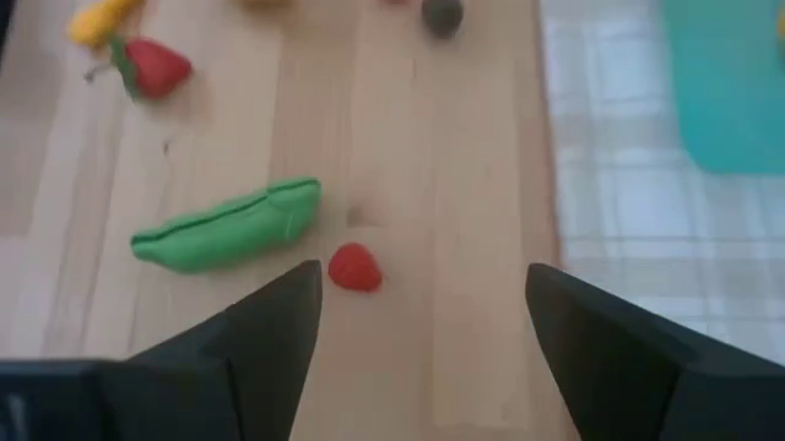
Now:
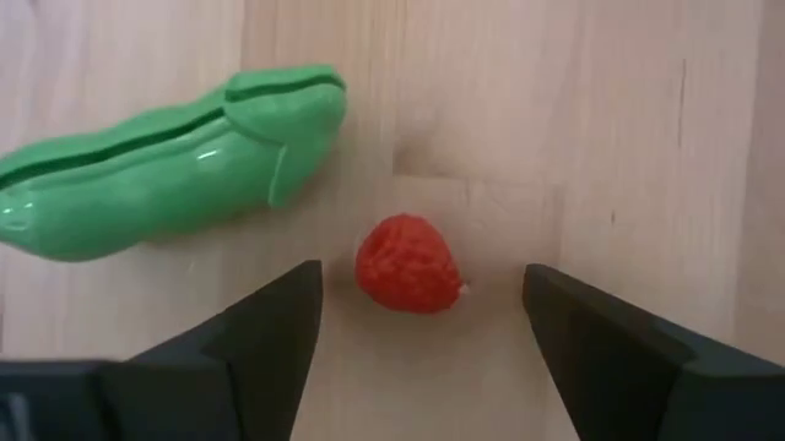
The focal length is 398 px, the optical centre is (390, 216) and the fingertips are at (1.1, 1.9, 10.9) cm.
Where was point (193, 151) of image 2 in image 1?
[252, 215]
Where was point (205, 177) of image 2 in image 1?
[256, 227]
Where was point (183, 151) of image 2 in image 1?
[247, 215]
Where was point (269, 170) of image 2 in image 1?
[285, 223]
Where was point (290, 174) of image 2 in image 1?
[295, 224]
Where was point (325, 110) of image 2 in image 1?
[310, 195]
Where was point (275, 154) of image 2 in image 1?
[288, 216]
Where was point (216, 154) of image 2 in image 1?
[262, 217]
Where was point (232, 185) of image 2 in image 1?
[268, 230]
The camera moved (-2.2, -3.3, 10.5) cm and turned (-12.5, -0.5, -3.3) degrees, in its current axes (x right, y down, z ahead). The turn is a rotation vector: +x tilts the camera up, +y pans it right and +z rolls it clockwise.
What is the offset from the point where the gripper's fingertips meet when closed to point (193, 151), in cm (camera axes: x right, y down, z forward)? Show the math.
Same point in image 1: (252, 215)
Lens distortion: small
With the camera's turn undone = (252, 215) rotated by (12.5, 0.5, 3.3) degrees = (255, 119)
Parallax in x = 255 − 193 = 62 px
Pixels from centre = 255 − 390 = -135 px
Depth = (focal length × move right − pixels from centre × move ahead) ÷ parallax = (398 × (-2.2) − (-135) × 10.5) ÷ 62 = (-875.6 − (-1417.5)) ÷ 62 = 541.9 ÷ 62 = 8.7 cm
Right of the camera = (x − centre x) × depth ÷ focal length = (193 − 390) × 8.7 ÷ 398 = -4.3 cm
Down from the camera = (y − centre y) × depth ÷ focal length = (151 − 216) × 8.7 ÷ 398 = -1.4 cm
From the fingertips = (right, down, depth) − fingertips = (-4.3, -1.4, 8.7) − (1.1, 1.9, 10.9) = (-5.4, -3.3, -2.2) cm
Would the fingertips close on that exact spot? no
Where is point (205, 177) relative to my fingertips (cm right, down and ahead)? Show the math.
Same point in image 1: (256, 227)
Lens distortion: small
With the camera's turn undone = (256, 227) rotated by (12.5, 0.5, 3.3) degrees = (259, 132)
Parallax in x = 259 − 205 = 54 px
Pixels from centre = 259 − 390 = -131 px
Depth = (focal length × move right − pixels from centre × move ahead) ÷ parallax = (398 × (-2.2) − (-131) × 10.5) ÷ 54 = (-875.6 − (-1375.5)) ÷ 54 = 499.9 ÷ 54 = 9.3 cm
Right of the camera = (x − centre x) × depth ÷ focal length = (205 − 390) × 9.3 ÷ 398 = -4.3 cm
Down from the camera = (y − centre y) × depth ÷ focal length = (177 − 216) × 9.3 ÷ 398 = -0.9 cm
From the fingertips = (right, down, depth) − fingertips = (-4.3, -0.9, 9.3) − (1.1, 1.9, 10.9) = (-5.4, -2.8, -1.6) cm
Would the fingertips close on that exact spot? no
